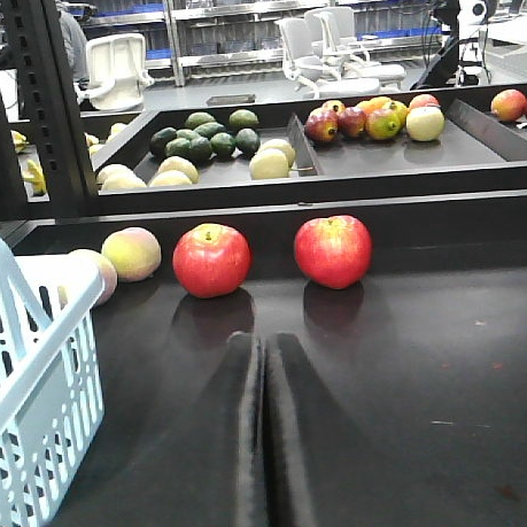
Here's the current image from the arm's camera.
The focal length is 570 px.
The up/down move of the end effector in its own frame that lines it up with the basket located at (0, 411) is 0.138m down.
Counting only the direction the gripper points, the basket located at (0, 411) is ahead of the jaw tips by 0.165m.
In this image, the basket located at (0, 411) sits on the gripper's left.
